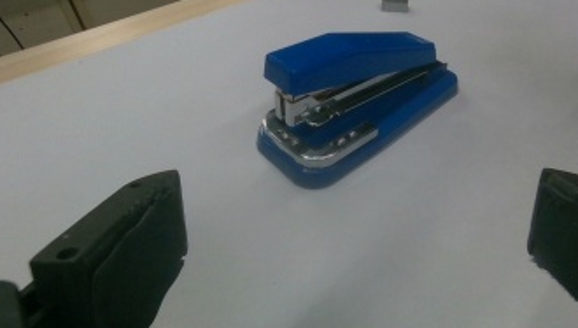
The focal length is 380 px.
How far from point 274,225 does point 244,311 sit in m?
0.04

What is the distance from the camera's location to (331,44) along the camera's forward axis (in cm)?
18.7

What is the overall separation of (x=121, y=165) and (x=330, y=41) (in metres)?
0.13

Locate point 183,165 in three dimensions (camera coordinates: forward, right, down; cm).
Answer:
(21.6, -5.8, 0.1)

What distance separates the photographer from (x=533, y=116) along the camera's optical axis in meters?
0.22

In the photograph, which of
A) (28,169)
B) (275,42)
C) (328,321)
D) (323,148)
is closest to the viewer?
(328,321)

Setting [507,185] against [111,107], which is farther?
[111,107]

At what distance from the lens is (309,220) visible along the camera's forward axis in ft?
0.60

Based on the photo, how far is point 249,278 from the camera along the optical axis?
0.17 m

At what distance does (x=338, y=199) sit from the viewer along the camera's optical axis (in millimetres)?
191

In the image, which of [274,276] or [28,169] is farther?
[28,169]

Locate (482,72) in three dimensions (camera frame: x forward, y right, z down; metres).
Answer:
(0.261, 0.138, -0.065)

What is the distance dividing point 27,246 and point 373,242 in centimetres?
16.1

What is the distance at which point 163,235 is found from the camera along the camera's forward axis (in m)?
0.08

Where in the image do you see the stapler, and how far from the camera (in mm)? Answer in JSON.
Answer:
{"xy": [358, 100], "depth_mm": 205}

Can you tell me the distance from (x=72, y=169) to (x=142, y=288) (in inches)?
6.90

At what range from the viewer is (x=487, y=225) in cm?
17.3

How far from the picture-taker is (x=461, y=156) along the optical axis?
205 millimetres
